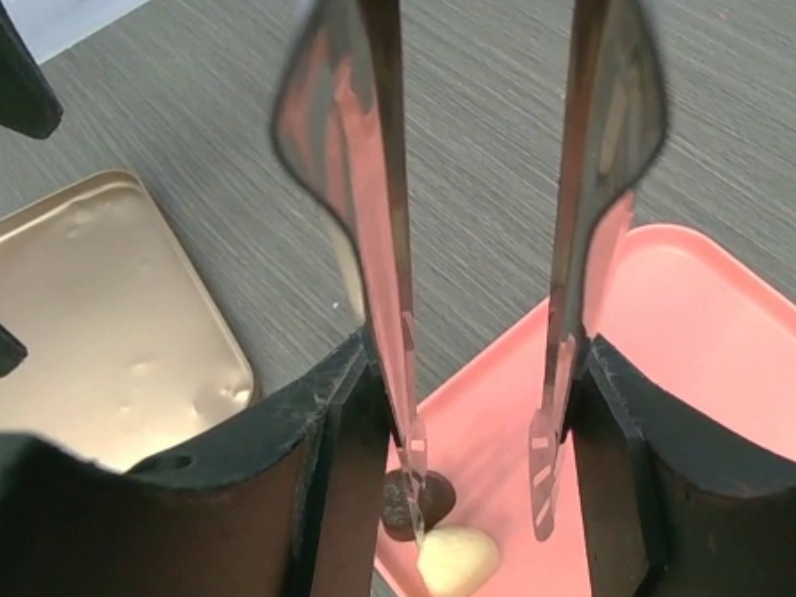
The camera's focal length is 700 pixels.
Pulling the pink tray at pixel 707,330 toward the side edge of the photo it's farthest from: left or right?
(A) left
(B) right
A
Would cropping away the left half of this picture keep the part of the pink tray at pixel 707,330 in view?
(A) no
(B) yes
B
